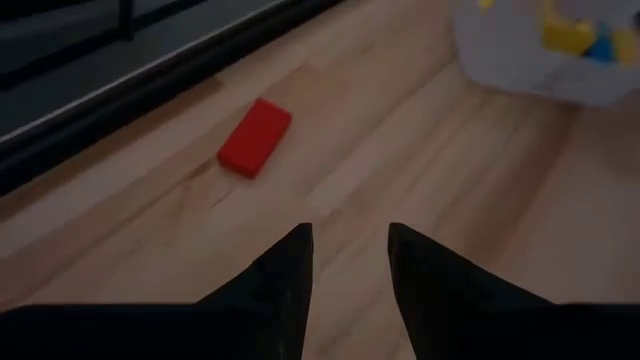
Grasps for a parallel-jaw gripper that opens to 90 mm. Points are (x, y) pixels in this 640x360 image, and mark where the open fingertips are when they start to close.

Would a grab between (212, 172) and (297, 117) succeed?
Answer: Yes

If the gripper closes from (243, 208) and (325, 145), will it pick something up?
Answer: No

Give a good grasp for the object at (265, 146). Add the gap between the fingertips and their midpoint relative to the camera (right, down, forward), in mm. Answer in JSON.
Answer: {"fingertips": [[226, 126], [286, 157]], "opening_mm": 54, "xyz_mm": [-52, -33, 257]}

